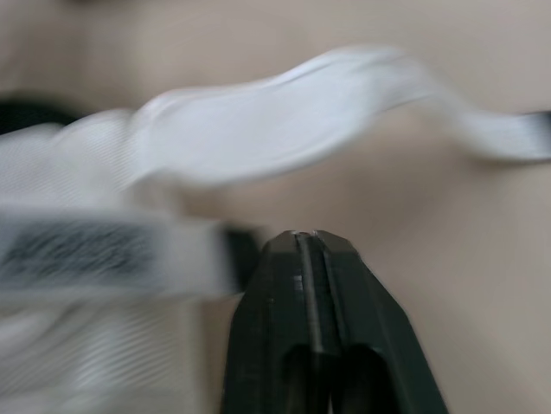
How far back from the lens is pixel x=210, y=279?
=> It's 7.4cm away.
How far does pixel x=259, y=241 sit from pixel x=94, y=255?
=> Just about 3.9cm.
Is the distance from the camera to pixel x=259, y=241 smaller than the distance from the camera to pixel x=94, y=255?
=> No
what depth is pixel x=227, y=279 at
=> Pixel x=227, y=279 sits about 7.5cm away.
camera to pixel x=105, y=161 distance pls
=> I'd estimate 10.0cm.
